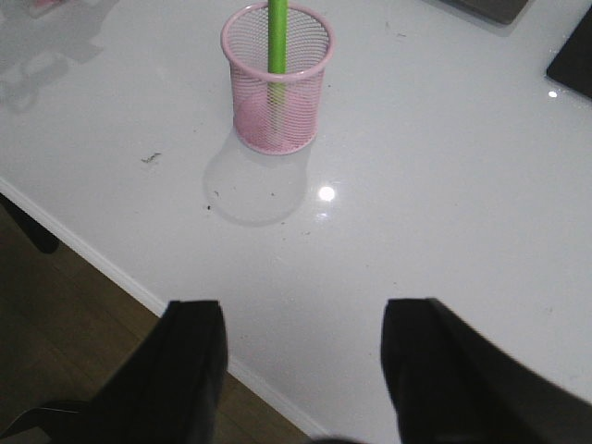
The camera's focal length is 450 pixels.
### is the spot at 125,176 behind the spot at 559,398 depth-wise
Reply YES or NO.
YES

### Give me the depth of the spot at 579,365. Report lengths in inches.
13.4 inches

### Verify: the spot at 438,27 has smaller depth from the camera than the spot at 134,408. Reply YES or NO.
NO

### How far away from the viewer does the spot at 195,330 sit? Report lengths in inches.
3.9 inches

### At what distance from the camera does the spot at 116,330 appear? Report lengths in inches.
42.8 inches

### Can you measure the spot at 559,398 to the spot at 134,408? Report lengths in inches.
2.8 inches

